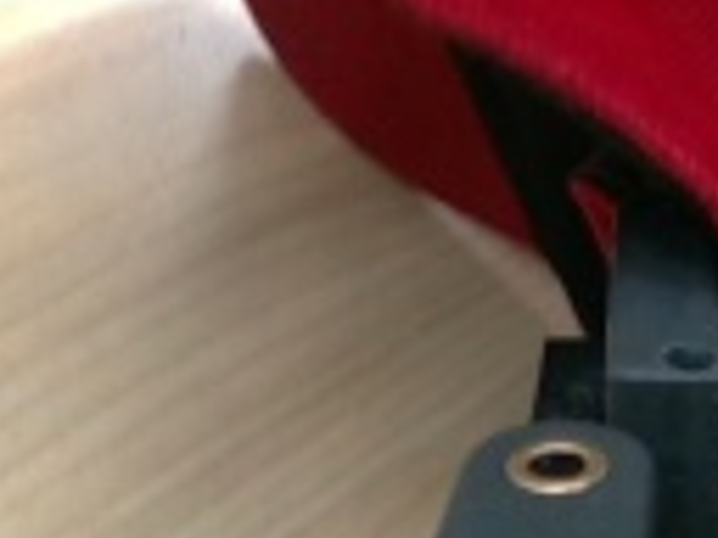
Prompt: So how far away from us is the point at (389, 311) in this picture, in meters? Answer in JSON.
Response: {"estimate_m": 0.247}

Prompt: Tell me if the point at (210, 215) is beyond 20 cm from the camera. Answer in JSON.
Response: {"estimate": true}

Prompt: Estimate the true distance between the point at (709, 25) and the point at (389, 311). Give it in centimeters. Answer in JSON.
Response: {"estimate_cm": 15.7}

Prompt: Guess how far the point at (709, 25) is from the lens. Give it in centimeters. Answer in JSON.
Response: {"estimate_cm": 9.3}

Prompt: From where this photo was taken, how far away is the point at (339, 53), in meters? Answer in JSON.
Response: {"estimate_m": 0.252}

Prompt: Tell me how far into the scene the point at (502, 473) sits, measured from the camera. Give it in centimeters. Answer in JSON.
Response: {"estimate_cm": 7.0}

